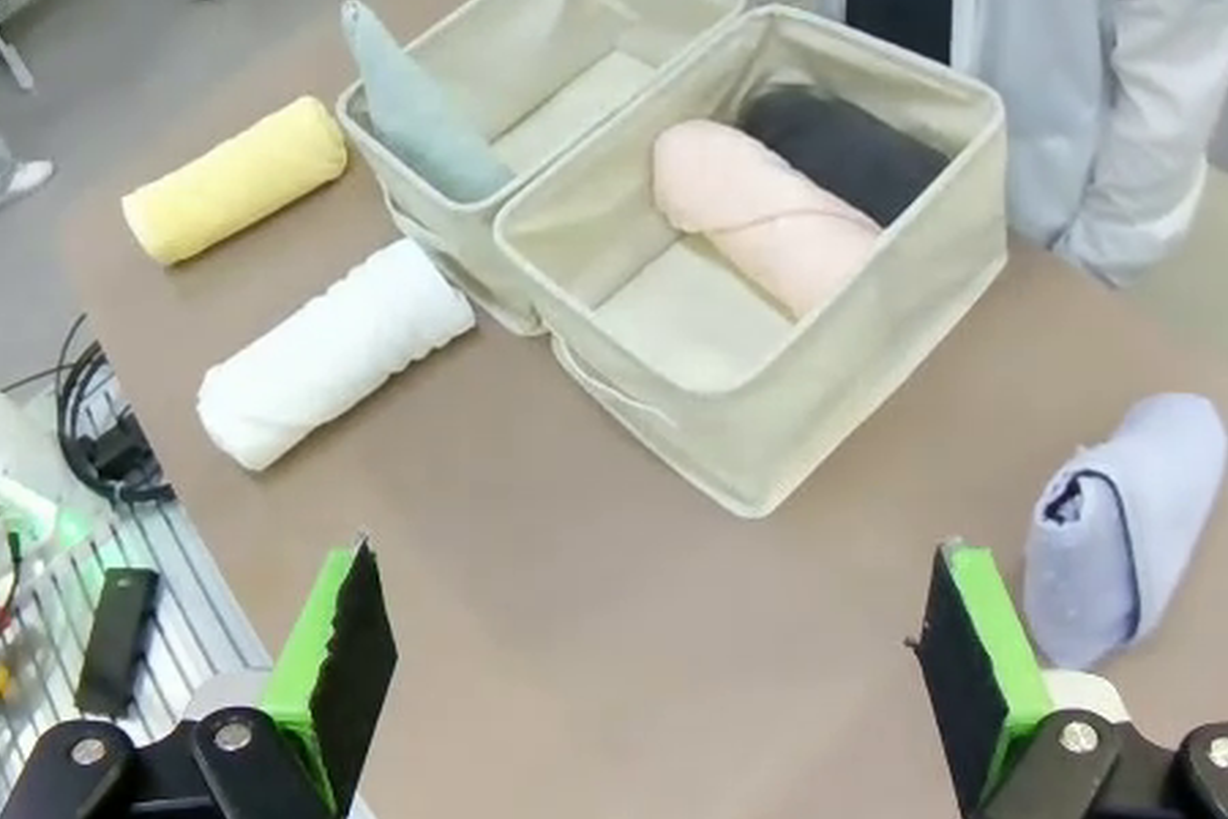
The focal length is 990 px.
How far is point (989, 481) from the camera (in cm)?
58.4
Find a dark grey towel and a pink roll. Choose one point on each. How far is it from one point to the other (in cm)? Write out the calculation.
Dark grey towel: pixel (839, 146), depth ≈ 68.5 cm
Pink roll: pixel (792, 236), depth ≈ 64.2 cm
Difference in the image plane ≈ 7.9 cm
Depth difference = 68.5 - 64.2 = 4.3 cm
Total distance = √(difference in the image plane² + depth difference²) = √(7.9² + 4.3²) = 9.0 cm
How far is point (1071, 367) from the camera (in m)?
0.616
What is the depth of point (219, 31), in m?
3.004
